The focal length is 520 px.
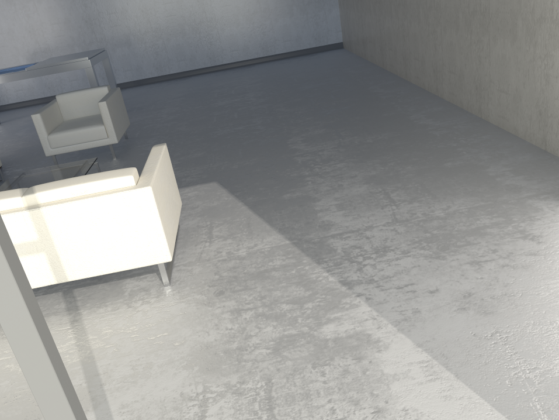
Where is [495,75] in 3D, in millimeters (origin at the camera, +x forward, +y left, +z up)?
(4205, -1761, 1092)

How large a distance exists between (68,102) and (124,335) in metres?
3.95

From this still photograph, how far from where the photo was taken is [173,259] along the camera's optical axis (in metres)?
3.10

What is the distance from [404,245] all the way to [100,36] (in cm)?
819

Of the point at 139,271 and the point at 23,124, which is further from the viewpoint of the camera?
the point at 23,124

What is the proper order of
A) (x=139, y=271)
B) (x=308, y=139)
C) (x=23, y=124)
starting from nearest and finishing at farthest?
(x=139, y=271), (x=308, y=139), (x=23, y=124)

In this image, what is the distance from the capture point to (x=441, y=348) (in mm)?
2062

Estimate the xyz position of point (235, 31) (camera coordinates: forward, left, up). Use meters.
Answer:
(9.45, 0.81, 3.25)

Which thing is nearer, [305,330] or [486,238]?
[305,330]

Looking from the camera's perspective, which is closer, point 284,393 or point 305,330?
point 284,393

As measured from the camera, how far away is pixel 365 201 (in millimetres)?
3428

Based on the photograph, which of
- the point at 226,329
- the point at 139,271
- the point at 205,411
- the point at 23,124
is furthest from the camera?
the point at 23,124

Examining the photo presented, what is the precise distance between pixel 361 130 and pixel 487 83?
3.77 feet

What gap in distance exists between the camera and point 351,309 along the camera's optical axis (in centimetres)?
239

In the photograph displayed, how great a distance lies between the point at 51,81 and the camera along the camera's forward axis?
31.0ft

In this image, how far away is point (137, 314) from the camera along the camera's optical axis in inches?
104

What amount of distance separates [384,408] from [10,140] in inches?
268

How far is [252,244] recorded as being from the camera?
313 cm

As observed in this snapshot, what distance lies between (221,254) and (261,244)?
251 millimetres

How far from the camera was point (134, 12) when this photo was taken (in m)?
9.15

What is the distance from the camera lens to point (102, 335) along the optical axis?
2534 millimetres

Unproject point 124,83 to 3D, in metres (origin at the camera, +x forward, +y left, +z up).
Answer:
(9.61, 2.89, 2.34)

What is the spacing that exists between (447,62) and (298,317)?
3.68 m
